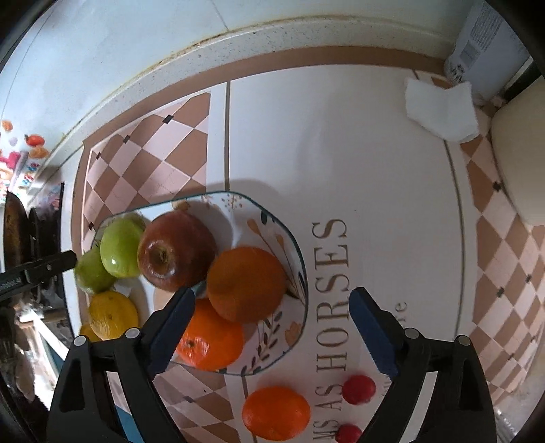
**Question:** Please determine how far apart point (325, 137) and the white lettered mat at pixel (340, 170) are. Use inches.
**Answer:** 1.3 inches.

**Question:** Please determine how far apart point (441, 301) and the red apple at pixel (175, 254) are. Use inches.
**Answer:** 9.1 inches.

**Question:** Please determine how far apart the floral plate at pixel (272, 221) and point (366, 163) are. Use inches.
**Answer:** 3.9 inches.

**Question:** Please determine how far apart point (328, 286) and the lemon at pixel (112, 313) are. Use inches.
**Answer:** 8.4 inches.

**Question:** Please determine how far apart point (353, 70) and point (331, 251) are. Use inches.
**Answer:** 7.8 inches.

**Question:** From the camera, how far is the red apple at pixel (175, 254)? Use inches.
**Answer:** 5.1 inches.

